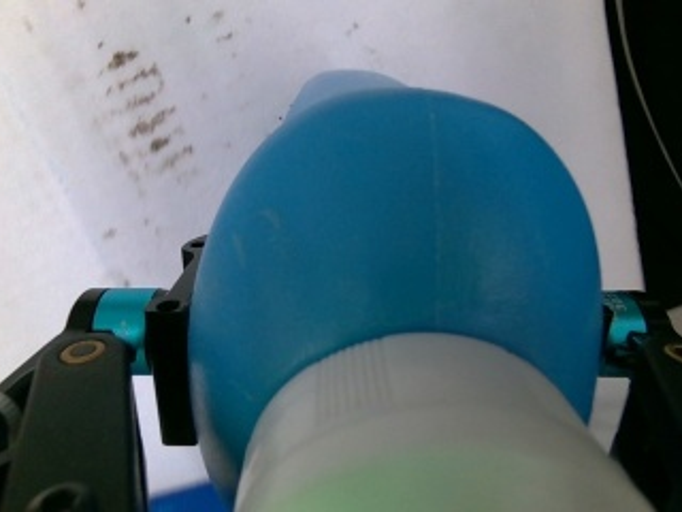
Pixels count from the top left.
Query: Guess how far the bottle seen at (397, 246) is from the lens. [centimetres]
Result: The depth is 8 centimetres.
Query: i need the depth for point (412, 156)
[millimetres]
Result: Approximately 82 millimetres.
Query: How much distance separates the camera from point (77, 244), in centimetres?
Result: That's 26 centimetres.
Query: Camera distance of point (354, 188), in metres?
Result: Roughly 0.08 metres from the viewpoint.
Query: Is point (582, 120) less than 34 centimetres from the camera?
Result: yes
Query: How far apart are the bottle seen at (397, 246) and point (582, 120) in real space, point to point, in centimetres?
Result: I'd say 23 centimetres.
